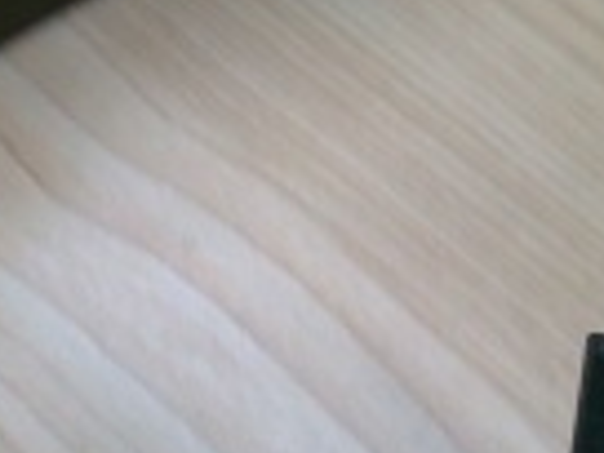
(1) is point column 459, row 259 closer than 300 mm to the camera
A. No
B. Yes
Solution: B
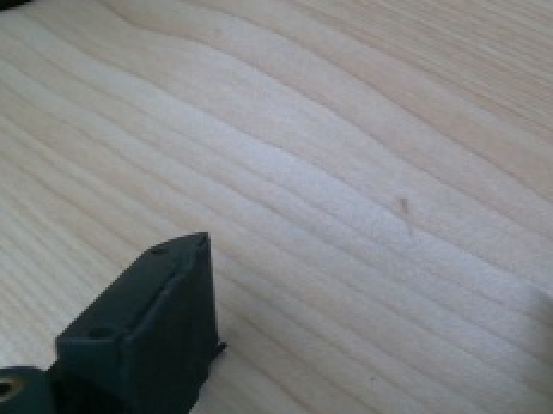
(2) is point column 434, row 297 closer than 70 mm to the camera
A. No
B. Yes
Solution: A
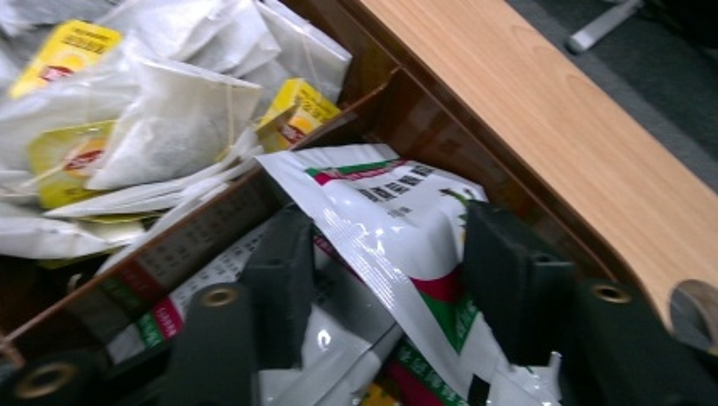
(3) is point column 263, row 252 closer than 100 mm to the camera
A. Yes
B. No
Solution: A
